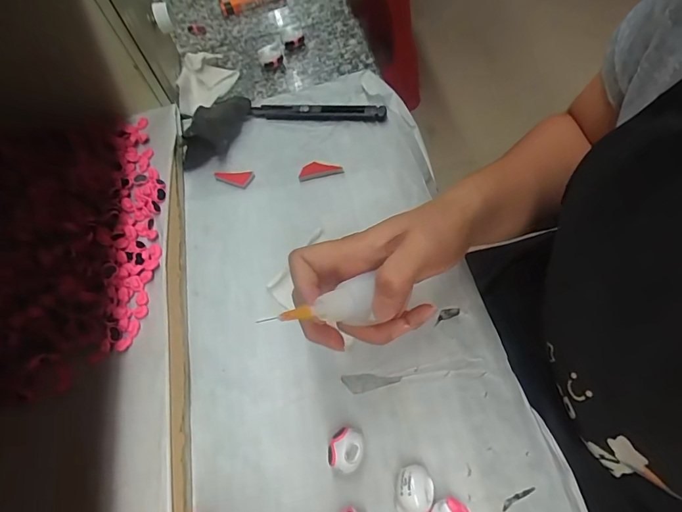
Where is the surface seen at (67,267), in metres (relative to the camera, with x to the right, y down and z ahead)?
(-0.205, 0.009, 0.315)

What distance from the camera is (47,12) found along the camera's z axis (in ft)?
1.126

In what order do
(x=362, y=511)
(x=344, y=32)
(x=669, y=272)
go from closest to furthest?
1. (x=669, y=272)
2. (x=362, y=511)
3. (x=344, y=32)

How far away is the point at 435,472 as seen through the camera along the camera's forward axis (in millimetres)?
259

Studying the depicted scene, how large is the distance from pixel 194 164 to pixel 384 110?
7.24 inches

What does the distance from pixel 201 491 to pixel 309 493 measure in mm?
69

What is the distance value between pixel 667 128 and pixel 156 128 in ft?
1.260

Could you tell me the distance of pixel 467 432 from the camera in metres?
0.266

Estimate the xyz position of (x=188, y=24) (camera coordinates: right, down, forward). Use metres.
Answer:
(-0.179, -0.272, 0.494)

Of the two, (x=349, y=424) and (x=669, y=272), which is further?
(x=349, y=424)

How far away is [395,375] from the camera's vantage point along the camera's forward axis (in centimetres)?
28.6

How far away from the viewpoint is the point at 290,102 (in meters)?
0.413

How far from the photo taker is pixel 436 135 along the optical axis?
58.01 inches

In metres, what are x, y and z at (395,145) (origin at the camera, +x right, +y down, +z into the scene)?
(0.050, -0.101, 0.384)

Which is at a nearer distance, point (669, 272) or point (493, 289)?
point (669, 272)

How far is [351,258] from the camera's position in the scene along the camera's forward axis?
22.9 centimetres

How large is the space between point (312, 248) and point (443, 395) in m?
0.134

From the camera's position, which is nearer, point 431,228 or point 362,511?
point 431,228

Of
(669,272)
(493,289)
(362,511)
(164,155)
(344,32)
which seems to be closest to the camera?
(669,272)

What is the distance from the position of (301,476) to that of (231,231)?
0.190 m

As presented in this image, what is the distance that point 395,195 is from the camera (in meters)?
0.351

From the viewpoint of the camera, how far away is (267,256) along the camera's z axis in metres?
0.336

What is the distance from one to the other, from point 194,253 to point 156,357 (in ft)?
0.292
